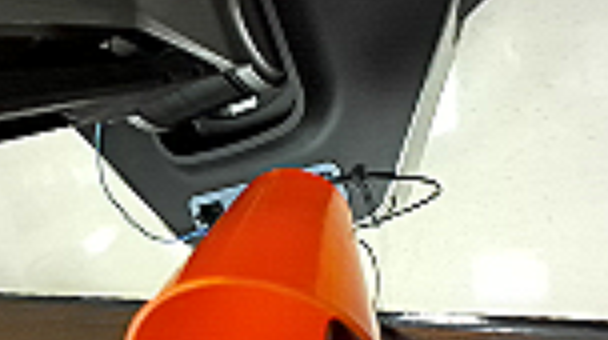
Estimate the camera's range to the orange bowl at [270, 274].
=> 11.1 cm
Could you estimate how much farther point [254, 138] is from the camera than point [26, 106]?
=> 21.5 cm
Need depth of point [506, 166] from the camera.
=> 65.2 cm
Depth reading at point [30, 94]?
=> 18.5 cm
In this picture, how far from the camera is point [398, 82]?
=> 35.6 cm
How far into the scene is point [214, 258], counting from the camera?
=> 12.1 cm
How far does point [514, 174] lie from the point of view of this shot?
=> 65.2 cm
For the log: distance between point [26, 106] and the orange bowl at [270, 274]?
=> 16.1 cm
